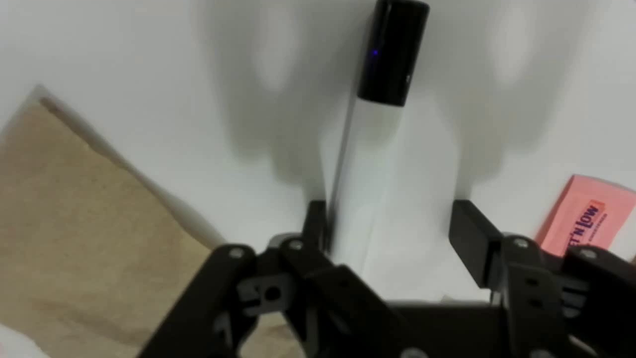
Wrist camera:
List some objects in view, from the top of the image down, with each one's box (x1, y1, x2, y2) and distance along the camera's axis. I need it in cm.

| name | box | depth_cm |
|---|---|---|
| white marker | [330, 0, 429, 273] | 12.2 |
| brown paper napkin | [0, 104, 209, 358] | 16.1 |
| pink sweetener packet | [536, 175, 636, 256] | 16.3 |

